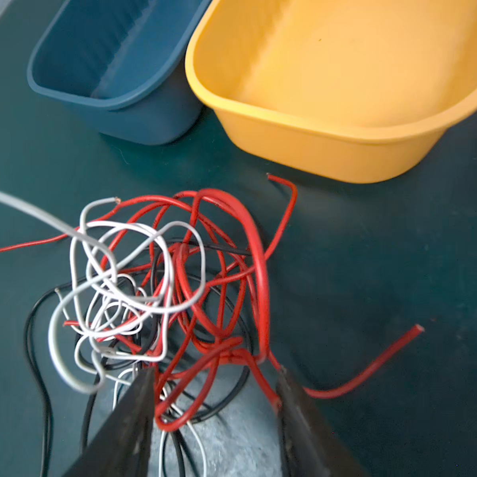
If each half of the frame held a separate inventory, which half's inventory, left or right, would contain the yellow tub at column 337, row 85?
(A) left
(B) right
B
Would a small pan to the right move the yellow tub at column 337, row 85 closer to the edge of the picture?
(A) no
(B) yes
A
